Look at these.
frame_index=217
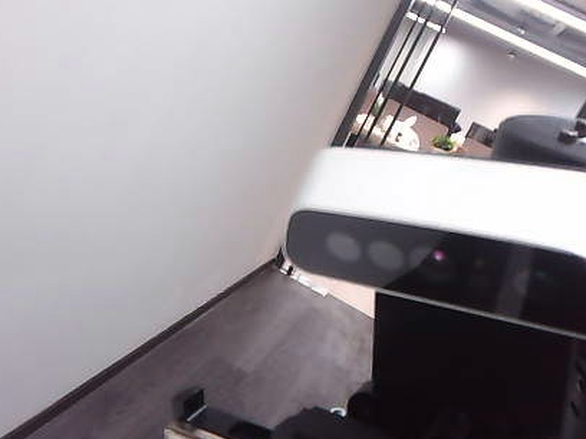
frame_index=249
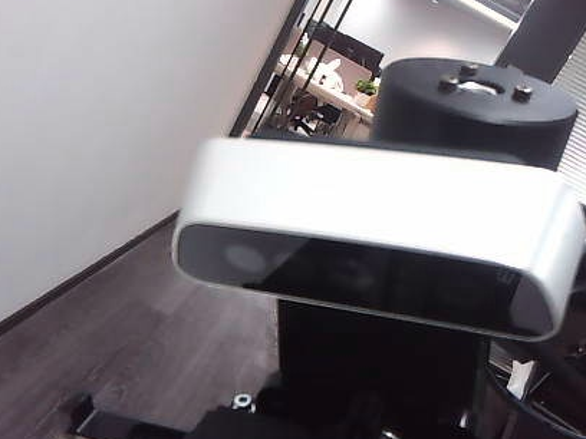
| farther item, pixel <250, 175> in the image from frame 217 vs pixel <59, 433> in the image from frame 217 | pixel <250, 175> in the image from frame 217 |
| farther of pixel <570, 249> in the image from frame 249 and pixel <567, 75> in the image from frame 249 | pixel <567, 75> in the image from frame 249 |
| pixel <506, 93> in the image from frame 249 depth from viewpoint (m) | 0.22 |
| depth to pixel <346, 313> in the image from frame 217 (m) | 3.44 |
